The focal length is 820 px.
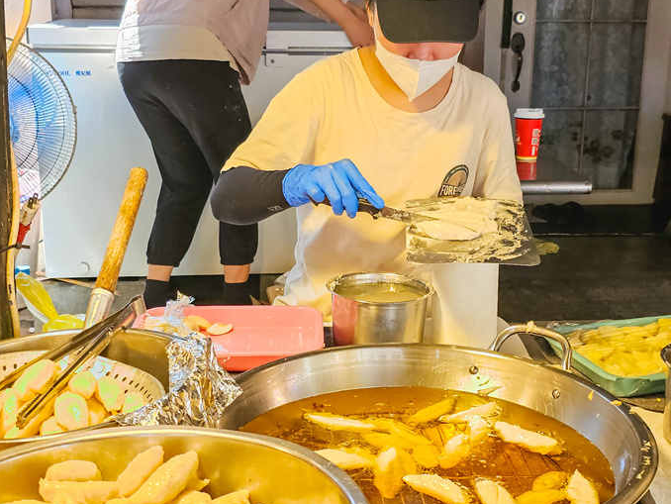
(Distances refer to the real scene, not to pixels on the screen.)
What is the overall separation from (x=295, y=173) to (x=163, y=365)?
578mm

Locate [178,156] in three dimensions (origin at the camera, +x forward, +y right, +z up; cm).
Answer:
(386, -73, 45)

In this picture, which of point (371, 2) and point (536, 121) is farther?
point (536, 121)

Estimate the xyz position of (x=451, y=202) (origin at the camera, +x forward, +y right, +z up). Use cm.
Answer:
(176, 25, 11)

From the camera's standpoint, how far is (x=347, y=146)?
203 centimetres

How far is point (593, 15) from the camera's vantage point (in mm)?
5449

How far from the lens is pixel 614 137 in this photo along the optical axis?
575cm

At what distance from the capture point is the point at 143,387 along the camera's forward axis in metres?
1.17

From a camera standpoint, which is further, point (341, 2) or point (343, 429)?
point (341, 2)

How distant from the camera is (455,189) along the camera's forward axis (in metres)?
2.08

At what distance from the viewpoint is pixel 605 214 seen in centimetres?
575

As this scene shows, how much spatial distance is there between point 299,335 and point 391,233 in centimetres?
61

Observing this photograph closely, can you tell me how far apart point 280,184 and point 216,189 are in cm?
19

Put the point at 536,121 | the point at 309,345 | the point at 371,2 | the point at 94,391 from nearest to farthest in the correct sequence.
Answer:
1. the point at 94,391
2. the point at 309,345
3. the point at 371,2
4. the point at 536,121

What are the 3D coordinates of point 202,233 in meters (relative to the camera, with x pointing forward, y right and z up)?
(4.38, -0.71, 0.10)

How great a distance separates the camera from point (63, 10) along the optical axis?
15.0ft

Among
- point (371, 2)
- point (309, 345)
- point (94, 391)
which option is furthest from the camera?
point (371, 2)

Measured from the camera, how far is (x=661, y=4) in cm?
541

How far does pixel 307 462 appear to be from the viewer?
84cm

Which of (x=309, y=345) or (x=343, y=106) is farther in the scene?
(x=343, y=106)

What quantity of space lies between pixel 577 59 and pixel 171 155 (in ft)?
10.1

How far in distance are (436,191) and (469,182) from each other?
0.12 metres

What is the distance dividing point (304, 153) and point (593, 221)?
4.12 meters
